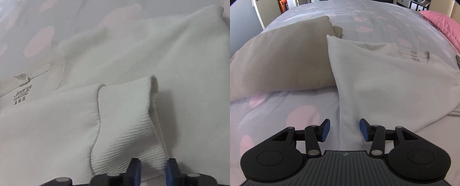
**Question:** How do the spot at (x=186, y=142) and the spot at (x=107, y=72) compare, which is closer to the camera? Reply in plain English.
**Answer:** I'd say the spot at (x=186, y=142).

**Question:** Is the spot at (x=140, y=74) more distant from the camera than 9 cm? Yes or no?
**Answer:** yes

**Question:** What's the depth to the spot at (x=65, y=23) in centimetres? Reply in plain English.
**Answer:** About 38.3 cm.

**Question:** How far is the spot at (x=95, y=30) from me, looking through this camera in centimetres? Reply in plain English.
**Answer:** About 30.0 cm.

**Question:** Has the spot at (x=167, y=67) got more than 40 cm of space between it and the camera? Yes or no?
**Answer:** no

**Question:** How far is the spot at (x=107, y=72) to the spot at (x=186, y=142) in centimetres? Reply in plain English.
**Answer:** 12.2 cm

